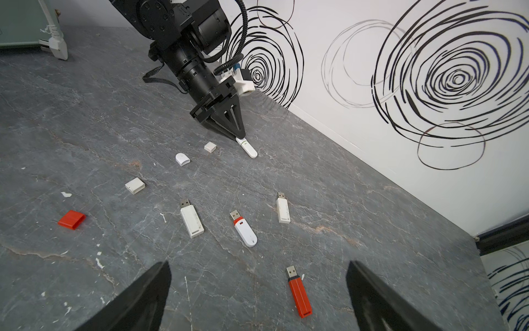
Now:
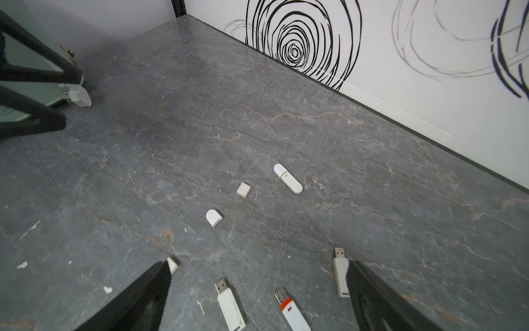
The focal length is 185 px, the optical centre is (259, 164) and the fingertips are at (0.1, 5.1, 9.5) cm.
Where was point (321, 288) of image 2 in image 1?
[266, 216]
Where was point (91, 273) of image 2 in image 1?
[47, 180]
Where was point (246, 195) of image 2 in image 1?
[212, 151]
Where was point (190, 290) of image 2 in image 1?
[154, 204]
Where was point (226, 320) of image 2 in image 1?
[187, 225]
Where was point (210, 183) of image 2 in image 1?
[181, 138]
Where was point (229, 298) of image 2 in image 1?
[191, 211]
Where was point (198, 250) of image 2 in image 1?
[165, 179]
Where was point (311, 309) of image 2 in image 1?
[258, 228]
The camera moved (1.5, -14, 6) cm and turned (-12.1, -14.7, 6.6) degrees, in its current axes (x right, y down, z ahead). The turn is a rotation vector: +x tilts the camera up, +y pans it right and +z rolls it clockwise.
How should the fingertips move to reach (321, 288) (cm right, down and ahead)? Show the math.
Same point in image 1: (266, 216)
Lens distortion: small
With the camera's turn undone = (266, 216) rotated by (12.1, 14.7, -6.6) degrees = (318, 173)
Disparity in y = 173 − 288 = -115 px
Pixels from centre = 173 − 164 = 9 px
Depth = (focal length × move down − pixels from centre × move ahead) / disparity = (185 × (-14) − 9 × 6) / (-115) = (-2590 − 54) / (-115) = -2644 / (-115) = 23.0 cm
Right of the camera ≈ 7.8 cm
Down from the camera ≈ 14.4 cm
Offset = (right, down, depth) − fingertips = (7.8, 14.4, 23.0) − (0.1, 5.1, 9.5) = (7.7, 9.3, 13.5) cm
If I closed now, would that point be between the fingertips? no
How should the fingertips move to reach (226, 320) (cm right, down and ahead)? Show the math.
Same point in image 1: (187, 225)
Lens distortion: small
With the camera's turn undone = (187, 225) rotated by (12.1, 14.7, -6.6) degrees = (244, 186)
Disparity in y = 186 − 320 = -134 px
Pixels from centre = 186 − 164 = 22 px
Depth = (focal length × move down − pixels from centre × move ahead) / disparity = (185 × (-14) − 22 × 6) / (-134) = (-2590 − 132) / (-134) = -2722 / (-134) = 20.3 cm
Right of the camera ≈ -3.6 cm
Down from the camera ≈ 15.9 cm
Offset = (right, down, depth) − fingertips = (-3.6, 15.9, 20.3) − (0.1, 5.1, 9.5) = (-3.7, 10.8, 10.8) cm
If I closed now, would that point be between the fingertips? no
